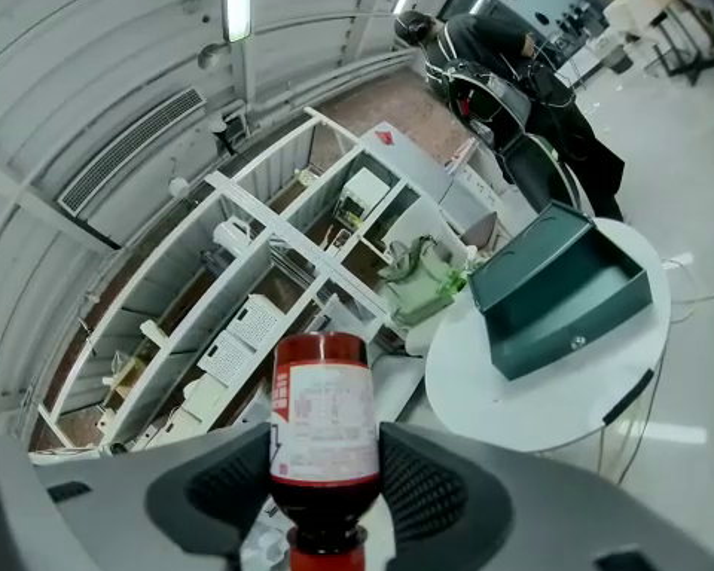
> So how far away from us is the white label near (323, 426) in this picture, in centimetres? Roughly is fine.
Depth: 8 cm.
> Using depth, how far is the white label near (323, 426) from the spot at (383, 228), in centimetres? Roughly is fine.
approx 187 cm
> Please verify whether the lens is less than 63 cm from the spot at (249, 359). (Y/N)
N
